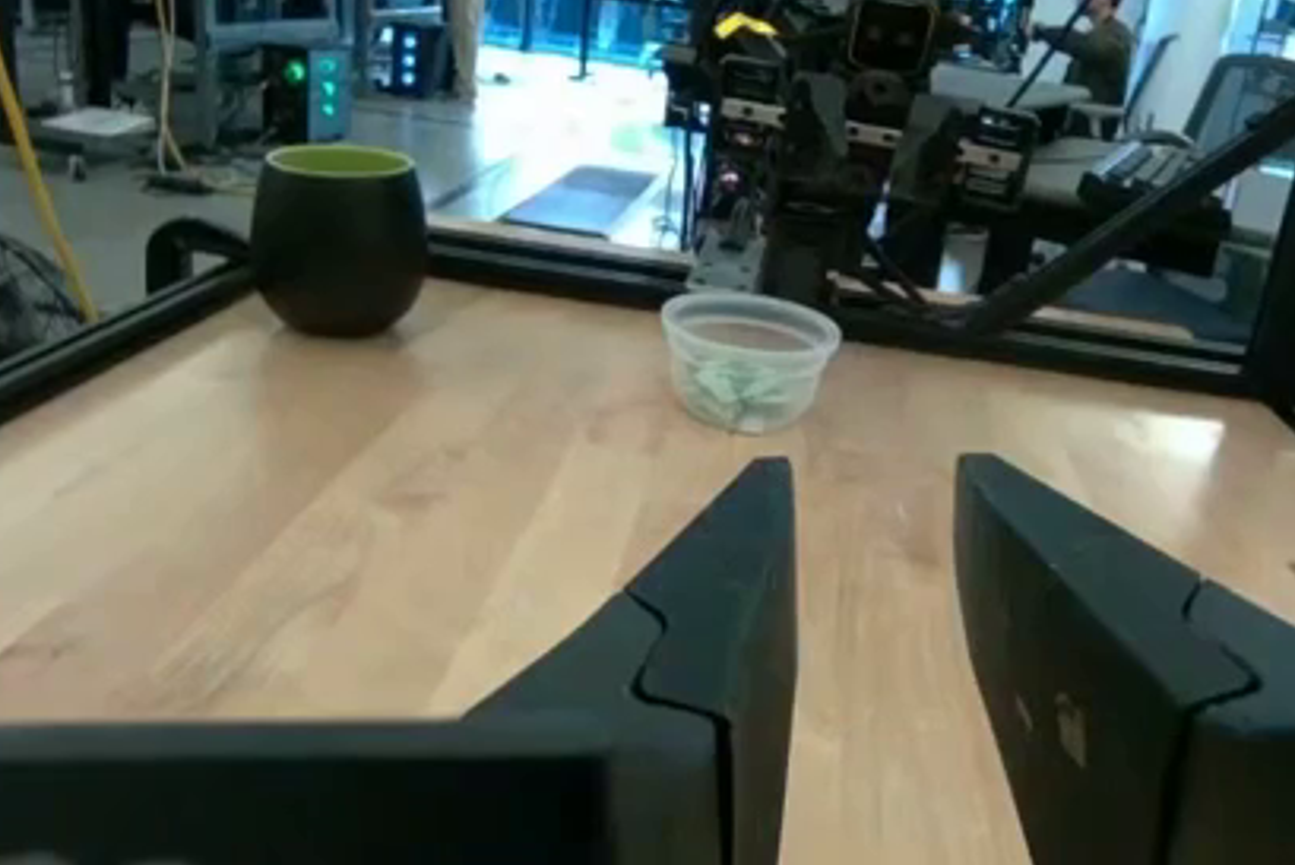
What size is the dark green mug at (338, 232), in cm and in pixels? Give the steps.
True size: about 11.9 cm
Edges: (338, 147), (338, 334)
Apparent size = 334 - 147 = 187 px
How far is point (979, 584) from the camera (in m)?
0.10
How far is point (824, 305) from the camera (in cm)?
76.2
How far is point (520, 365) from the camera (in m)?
0.63
